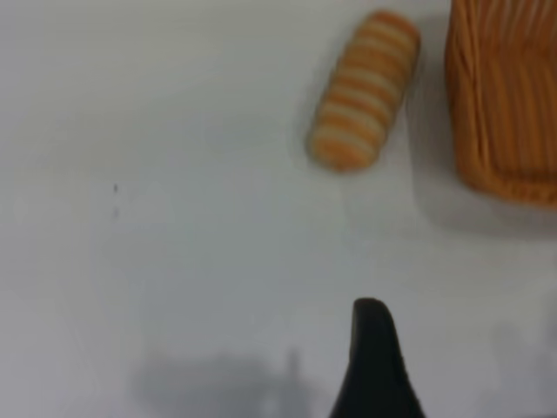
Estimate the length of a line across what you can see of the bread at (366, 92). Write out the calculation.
Physical span ≈ 6.4 cm
Edges: (330, 77), (399, 106)
Span in the image = √((399 − 330)² + (106 − 77)²) = 75 px
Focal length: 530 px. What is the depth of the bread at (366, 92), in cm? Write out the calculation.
Distance = focal length × physical span ÷ span in the image = 530 × 6.4 ÷ 75 = 45.2 cm
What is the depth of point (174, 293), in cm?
42.5
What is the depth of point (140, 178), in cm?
44.8
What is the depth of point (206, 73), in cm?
47.8
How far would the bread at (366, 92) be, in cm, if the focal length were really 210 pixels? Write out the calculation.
Distance = focal length × physical span ÷ span in the image = 210 × 6.4 ÷ 75 = 17.9 cm
